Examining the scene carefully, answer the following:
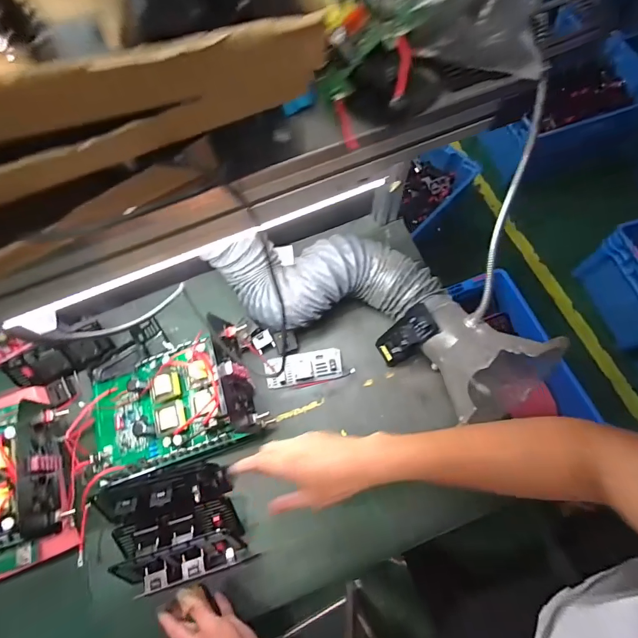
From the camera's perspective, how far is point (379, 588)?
3.896 feet

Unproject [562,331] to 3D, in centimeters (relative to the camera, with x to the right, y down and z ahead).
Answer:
(95.6, 4.6, 151.1)

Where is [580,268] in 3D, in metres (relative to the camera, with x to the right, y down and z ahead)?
(0.999, -0.194, 1.471)

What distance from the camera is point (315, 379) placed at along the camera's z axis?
2.316ft

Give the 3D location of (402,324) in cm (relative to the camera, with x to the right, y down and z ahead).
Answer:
(14.5, 0.9, 66.9)

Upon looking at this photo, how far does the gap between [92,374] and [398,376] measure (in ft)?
1.890

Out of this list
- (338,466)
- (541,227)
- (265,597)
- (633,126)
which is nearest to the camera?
(338,466)

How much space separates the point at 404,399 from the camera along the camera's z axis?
2.274 feet

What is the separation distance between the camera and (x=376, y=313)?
726 millimetres

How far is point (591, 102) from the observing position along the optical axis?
1.530 m

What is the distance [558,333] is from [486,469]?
4.532ft

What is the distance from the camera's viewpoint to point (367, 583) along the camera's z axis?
1200mm

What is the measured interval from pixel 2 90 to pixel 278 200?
23.7cm

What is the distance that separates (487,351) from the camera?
55.9cm

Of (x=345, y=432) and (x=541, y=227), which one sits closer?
(x=345, y=432)

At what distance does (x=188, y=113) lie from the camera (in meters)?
0.231

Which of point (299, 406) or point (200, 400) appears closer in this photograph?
point (200, 400)

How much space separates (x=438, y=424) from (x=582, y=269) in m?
1.186

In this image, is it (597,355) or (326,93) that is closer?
(326,93)

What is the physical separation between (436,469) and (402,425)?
29.0cm

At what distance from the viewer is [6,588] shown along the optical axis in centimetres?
59.9

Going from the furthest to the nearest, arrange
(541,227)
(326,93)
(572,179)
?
1. (541,227)
2. (572,179)
3. (326,93)

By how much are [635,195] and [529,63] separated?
193.1cm
